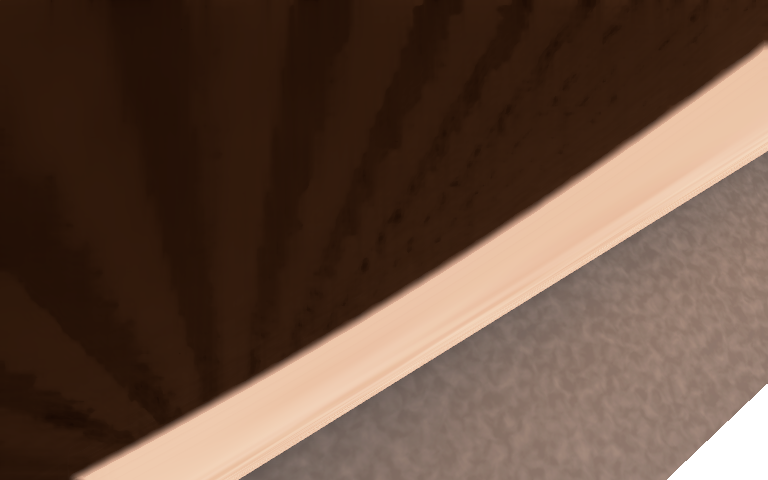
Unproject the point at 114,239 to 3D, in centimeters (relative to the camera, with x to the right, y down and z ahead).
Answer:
(-10.5, 0.0, 21.3)

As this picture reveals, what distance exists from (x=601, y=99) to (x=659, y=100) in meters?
0.182

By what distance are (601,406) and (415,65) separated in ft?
5.968

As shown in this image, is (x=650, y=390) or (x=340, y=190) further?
(x=650, y=390)

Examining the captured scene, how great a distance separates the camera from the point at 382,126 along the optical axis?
0.842ft

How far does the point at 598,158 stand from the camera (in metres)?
0.690

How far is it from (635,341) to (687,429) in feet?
1.053

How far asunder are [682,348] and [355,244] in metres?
1.928

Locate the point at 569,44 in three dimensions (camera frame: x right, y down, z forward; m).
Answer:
(0.100, -0.105, 0.295)

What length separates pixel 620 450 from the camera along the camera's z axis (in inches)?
68.58

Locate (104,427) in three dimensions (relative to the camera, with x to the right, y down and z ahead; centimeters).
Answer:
(-25.4, 17.0, 49.8)

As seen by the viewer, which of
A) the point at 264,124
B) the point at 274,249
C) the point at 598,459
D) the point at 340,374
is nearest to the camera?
the point at 340,374

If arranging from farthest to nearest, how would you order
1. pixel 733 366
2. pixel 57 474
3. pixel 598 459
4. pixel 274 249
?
pixel 733 366
pixel 598 459
pixel 57 474
pixel 274 249

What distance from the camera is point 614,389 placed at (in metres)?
1.824

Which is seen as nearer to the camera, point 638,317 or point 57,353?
point 57,353

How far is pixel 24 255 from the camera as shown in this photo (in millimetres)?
190

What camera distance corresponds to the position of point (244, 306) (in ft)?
1.307

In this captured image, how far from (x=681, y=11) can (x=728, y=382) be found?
6.613 ft

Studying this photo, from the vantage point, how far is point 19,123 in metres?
0.138

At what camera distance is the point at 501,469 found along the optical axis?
5.321 feet

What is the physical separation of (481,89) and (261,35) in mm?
153

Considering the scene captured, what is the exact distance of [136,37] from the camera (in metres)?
0.134

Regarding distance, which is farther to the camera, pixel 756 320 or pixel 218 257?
pixel 756 320
